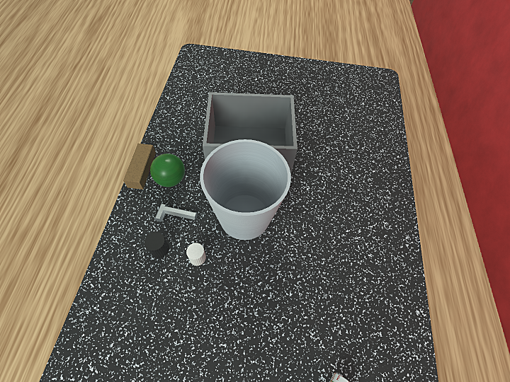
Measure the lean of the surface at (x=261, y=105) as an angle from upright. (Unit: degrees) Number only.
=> 0
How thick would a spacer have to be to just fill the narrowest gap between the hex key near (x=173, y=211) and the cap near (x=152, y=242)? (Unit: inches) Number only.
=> 0.9
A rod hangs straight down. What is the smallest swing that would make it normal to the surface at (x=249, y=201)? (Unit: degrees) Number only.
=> 0
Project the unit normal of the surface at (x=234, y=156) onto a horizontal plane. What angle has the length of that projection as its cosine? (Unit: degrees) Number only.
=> 8
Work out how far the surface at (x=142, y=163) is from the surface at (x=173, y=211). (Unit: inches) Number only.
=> 3.0
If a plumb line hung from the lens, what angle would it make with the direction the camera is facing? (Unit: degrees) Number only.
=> 30
